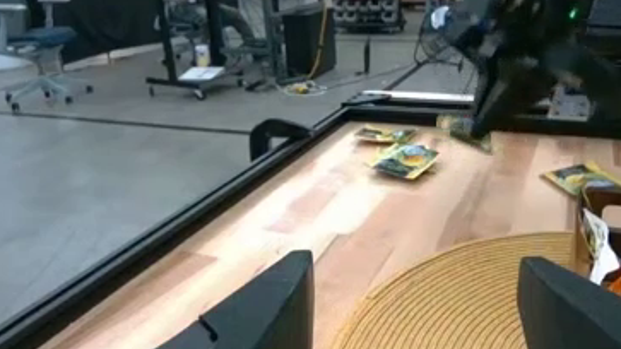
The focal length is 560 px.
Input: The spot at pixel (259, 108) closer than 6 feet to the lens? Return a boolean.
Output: False
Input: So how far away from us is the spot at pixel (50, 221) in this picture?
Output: 7.8 feet
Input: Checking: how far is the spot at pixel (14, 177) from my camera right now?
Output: 9.4 feet
